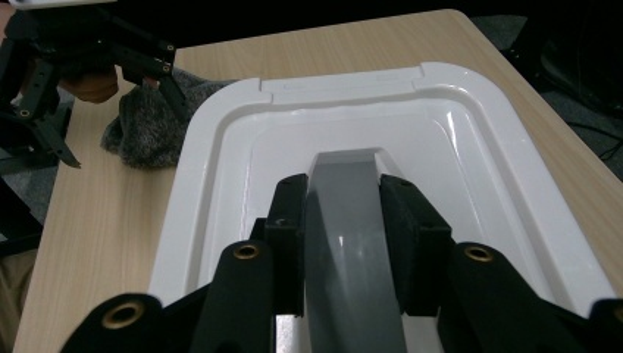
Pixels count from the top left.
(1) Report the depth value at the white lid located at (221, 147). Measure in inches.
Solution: 6.8 inches
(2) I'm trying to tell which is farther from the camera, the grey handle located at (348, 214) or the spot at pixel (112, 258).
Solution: the spot at pixel (112, 258)
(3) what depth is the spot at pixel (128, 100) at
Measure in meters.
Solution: 0.350 meters
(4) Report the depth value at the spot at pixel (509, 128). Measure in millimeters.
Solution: 163 millimeters
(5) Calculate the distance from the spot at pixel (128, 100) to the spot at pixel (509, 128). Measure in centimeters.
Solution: 36.1 centimeters
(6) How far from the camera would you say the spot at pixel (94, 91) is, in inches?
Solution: 11.8 inches
